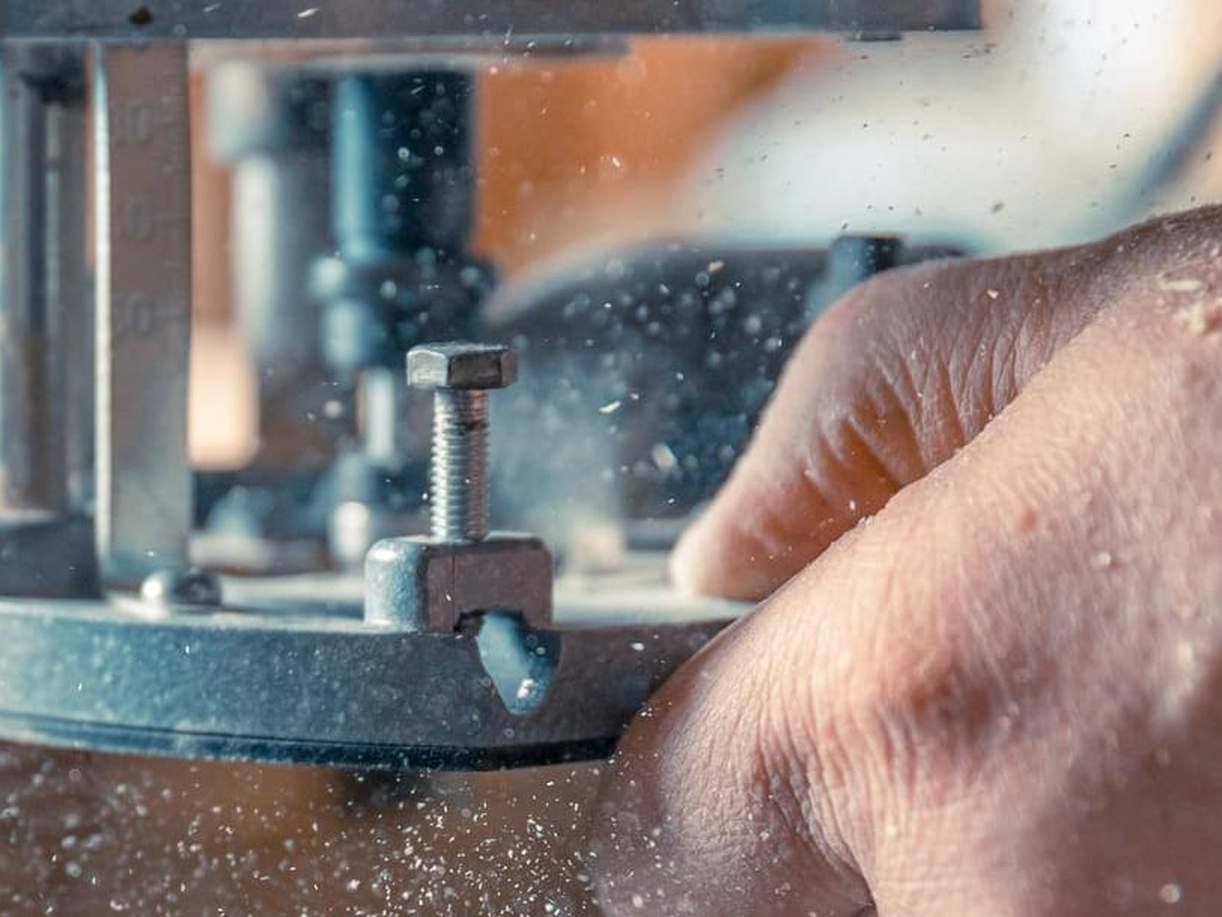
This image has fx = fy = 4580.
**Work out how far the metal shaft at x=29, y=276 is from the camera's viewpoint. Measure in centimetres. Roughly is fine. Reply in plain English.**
Seen from the camera, the metal shaft at x=29, y=276 lies at a depth of 68 centimeters.

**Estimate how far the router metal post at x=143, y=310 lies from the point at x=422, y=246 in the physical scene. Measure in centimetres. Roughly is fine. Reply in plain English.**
As the crow flies, the point at x=422, y=246 to the router metal post at x=143, y=310 is 8 centimeters.

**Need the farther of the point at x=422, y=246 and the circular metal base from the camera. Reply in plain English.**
Between the point at x=422, y=246 and the circular metal base, the object deeper in the scene is the point at x=422, y=246.

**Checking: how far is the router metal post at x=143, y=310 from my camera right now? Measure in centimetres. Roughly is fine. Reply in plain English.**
The depth at the router metal post at x=143, y=310 is 67 centimeters.

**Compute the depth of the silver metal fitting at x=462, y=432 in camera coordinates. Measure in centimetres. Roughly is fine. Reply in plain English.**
The depth at the silver metal fitting at x=462, y=432 is 64 centimeters.

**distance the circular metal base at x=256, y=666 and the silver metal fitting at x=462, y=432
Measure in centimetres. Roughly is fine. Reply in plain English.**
Going straight from the circular metal base at x=256, y=666 to the silver metal fitting at x=462, y=432 covers 4 centimeters.

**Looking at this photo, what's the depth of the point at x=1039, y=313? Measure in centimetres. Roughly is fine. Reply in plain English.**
The point at x=1039, y=313 appears at a camera distance of 64 centimeters.

